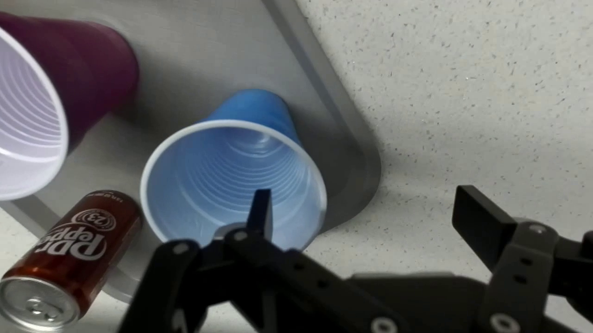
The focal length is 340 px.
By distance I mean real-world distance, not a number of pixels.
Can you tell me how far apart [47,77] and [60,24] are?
0.224ft

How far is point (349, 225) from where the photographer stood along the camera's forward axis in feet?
1.070

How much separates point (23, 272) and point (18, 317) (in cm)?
3.7

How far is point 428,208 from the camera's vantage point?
1.042 feet

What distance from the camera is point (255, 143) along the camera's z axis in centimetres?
27.4

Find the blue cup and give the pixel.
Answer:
(255, 108)

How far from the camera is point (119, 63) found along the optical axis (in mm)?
225

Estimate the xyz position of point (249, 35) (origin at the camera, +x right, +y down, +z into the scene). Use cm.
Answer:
(-3.7, -9.3, 24.6)

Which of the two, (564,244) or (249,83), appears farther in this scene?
(249,83)

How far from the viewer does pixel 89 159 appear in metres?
0.290

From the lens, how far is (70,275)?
0.737 feet

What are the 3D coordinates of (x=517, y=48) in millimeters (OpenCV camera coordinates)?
(163, -86, 253)

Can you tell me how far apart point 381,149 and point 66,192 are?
283 mm

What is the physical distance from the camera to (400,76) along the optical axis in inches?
10.34

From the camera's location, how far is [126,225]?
288mm

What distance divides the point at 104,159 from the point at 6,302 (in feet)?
0.391

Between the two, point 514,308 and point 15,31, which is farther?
point 15,31

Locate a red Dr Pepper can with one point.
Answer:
(74, 254)
